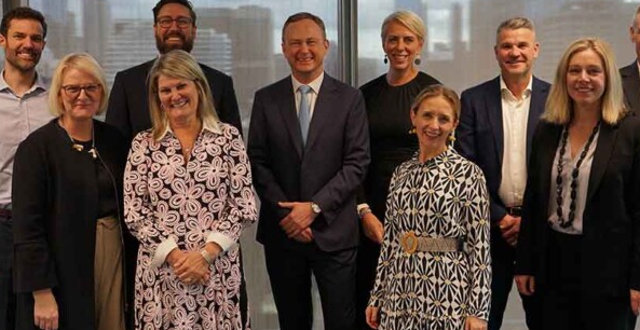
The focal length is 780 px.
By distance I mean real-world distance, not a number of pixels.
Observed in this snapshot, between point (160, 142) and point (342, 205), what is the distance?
2.66ft

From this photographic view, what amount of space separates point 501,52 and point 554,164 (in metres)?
0.67

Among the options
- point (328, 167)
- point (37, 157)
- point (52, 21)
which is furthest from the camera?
point (52, 21)

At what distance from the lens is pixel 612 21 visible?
4285 millimetres

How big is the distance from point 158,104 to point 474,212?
3.85 ft

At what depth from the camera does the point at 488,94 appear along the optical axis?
3.23m

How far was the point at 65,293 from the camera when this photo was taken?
2.67 meters

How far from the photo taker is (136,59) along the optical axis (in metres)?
4.17

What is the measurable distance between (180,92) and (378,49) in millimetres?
1762

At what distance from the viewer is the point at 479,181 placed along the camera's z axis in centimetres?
268

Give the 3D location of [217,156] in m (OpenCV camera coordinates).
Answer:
(-0.35, -0.03, 2.70)

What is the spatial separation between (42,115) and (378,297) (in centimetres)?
150

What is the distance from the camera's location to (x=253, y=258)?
430 cm

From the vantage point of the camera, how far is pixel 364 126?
317 centimetres

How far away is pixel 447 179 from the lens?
266 centimetres

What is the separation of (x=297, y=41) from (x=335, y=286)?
39.8 inches

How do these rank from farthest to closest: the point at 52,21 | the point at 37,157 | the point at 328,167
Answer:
1. the point at 52,21
2. the point at 328,167
3. the point at 37,157

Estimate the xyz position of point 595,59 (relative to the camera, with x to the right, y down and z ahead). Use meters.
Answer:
(0.94, -0.36, 2.63)

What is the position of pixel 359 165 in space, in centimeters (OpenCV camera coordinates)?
(16, 0, 313)

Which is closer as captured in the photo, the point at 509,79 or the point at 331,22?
the point at 509,79

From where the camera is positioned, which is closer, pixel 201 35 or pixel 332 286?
pixel 332 286

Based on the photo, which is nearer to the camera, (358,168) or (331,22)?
(358,168)

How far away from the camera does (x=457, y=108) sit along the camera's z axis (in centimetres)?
272
